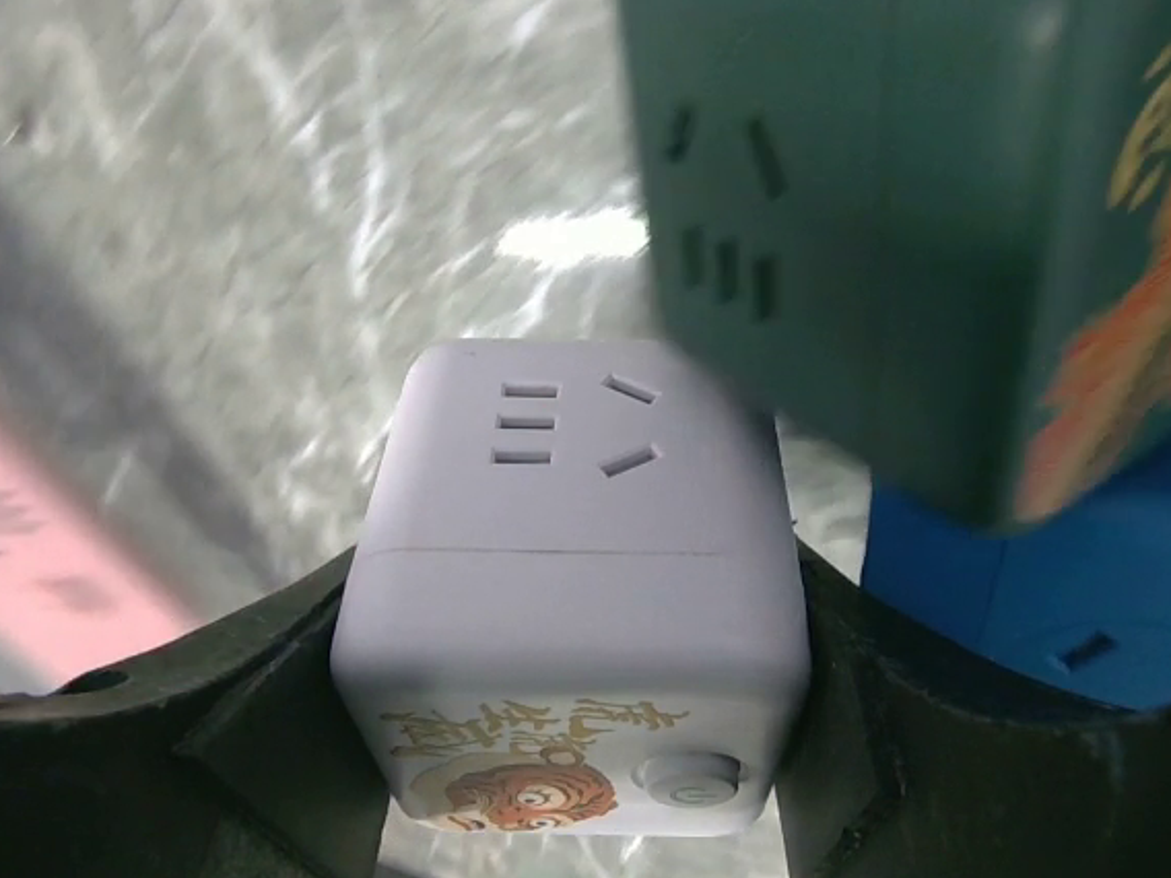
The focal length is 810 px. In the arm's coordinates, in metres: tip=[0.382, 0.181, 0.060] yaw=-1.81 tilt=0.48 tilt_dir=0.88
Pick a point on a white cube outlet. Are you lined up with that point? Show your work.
White cube outlet: at (570, 637)
Going straight down, the gripper lands at: (586, 537)
Gap right in the picture ~ 0.022 m
Gap up in the picture ~ 0.035 m, after correcting for the viewing angle (in raw pixels, the point is below the landing spot)
Picture right, in the arm's axes = (cos(yaw), sin(yaw)) = (cos(-1.81), sin(-1.81)) = (-0.237, -0.972)
Picture up, in the arm's axes = (-sin(yaw), cos(yaw)) = (0.972, -0.237)
Move = gap right * picture right + gap up * picture up = 0.022 * (-0.237, -0.972) + 0.035 * (0.972, -0.237) = (0.029, -0.030) m
Target = tip + move = (0.382, 0.181) + (0.029, -0.030) = (0.411, 0.151) m
Distance to move = sqrt(0.029**2 + (-0.030)**2) = 0.042 m
Lined up (within 0.02 m)? 0.042 >= 0.02, so no
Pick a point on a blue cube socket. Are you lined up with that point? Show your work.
Blue cube socket: at (1124, 604)
Going straight down, the gripper lands at: (586, 537)
Gap right in the picture ~ 0.079 m
Gap up in the picture ~ 0.031 m, after correcting for the viewing angle (in raw pixels, the point is below the landing spot)
Picture right, in the arm's axes = (cos(yaw), sin(yaw)) = (cos(-1.81), sin(-1.81)) = (-0.237, -0.972)
Picture up, in the arm's axes = (-sin(yaw), cos(yaw)) = (0.972, -0.237)
Move = gap right * picture right + gap up * picture up = 0.079 * (-0.237, -0.972) + 0.031 * (0.972, -0.237) = (0.011, -0.084) m
Target = tip + move = (0.382, 0.181) + (0.011, -0.084) = (0.393, 0.097) m
Distance to move = sqrt(0.011**2 + (-0.084)**2) = 0.085 m
Lined up (within 0.02 m)? 0.085 >= 0.02, so no
